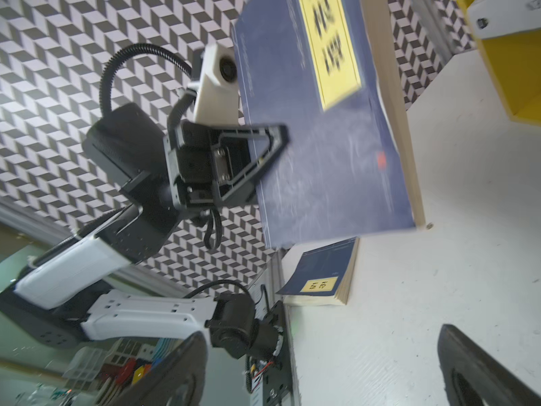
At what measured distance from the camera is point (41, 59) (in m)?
0.50

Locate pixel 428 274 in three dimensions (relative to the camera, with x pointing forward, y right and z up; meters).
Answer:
(0.273, 0.207, -0.087)

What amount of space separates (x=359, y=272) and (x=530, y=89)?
34.0cm

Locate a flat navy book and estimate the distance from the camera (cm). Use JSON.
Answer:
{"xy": [322, 277], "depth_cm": 41.7}

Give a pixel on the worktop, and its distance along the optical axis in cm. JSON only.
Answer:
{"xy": [476, 263], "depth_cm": 23.7}

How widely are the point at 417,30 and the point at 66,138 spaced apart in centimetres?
83.2

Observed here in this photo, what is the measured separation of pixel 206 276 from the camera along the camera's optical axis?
715 millimetres

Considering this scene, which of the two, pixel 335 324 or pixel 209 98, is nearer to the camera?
pixel 209 98

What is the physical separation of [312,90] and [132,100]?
0.53 m

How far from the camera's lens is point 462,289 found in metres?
0.23

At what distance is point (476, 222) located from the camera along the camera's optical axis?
0.856 ft

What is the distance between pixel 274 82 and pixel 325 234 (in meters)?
0.12

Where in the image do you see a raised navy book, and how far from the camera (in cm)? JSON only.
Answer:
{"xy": [328, 168], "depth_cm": 14.3}

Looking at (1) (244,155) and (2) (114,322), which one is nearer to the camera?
(1) (244,155)

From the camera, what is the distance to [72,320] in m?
0.37

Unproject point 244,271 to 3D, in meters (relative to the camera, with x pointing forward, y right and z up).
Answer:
(0.725, -0.075, -0.201)

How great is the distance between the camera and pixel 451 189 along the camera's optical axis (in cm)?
31.5

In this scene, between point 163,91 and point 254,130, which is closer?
point 254,130

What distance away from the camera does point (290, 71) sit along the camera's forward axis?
6.46 inches

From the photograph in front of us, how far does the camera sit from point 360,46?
11.6 cm
